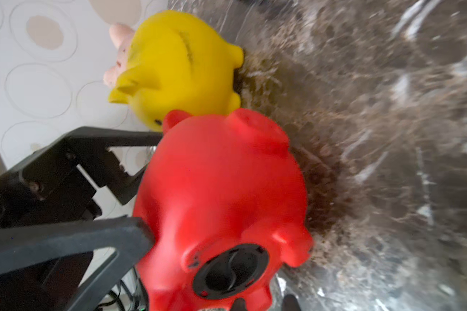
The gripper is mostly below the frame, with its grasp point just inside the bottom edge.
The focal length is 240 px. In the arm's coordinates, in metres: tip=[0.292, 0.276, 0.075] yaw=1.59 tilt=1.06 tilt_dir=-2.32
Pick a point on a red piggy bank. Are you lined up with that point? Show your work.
Red piggy bank: pixel (220, 198)
Where the gripper would land, going straight down: (358, 284)
Gap right in the picture ~ -0.017 m
Gap up in the picture ~ 0.041 m
Picture right, in the arm's axes = (cos(yaw), sin(yaw)) = (cos(1.59), sin(1.59)) = (-0.019, 1.000)
Picture up, in the arm's axes = (-sin(yaw), cos(yaw)) = (-1.000, -0.019)
Move = gap right * picture right + gap up * picture up = -0.017 * (-0.019, 1.000) + 0.041 * (-1.000, -0.019) = (-0.041, -0.018) m
Target = tip + move = (0.292, 0.276) + (-0.041, -0.018) = (0.251, 0.258) m
Distance to move = sqrt((-0.041)**2 + (-0.018)**2) = 0.045 m
Lined up (within 0.02 m)? 0.045 >= 0.02, so no
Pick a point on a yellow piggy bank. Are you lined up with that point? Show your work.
Yellow piggy bank: pixel (182, 62)
Where the gripper would land, going straight down: (358, 284)
Gap right in the picture ~ -0.108 m
Gap up in the picture ~ 0.156 m
Picture right, in the arm's axes = (cos(yaw), sin(yaw)) = (cos(1.59), sin(1.59)) = (-0.019, 1.000)
Picture up, in the arm's axes = (-sin(yaw), cos(yaw)) = (-1.000, -0.019)
Move = gap right * picture right + gap up * picture up = -0.108 * (-0.019, 1.000) + 0.156 * (-1.000, -0.019) = (-0.154, -0.111) m
Target = tip + move = (0.292, 0.276) + (-0.154, -0.111) = (0.138, 0.165) m
Distance to move = sqrt((-0.154)**2 + (-0.111)**2) = 0.190 m
Lined up (within 0.02 m)? 0.190 >= 0.02, so no
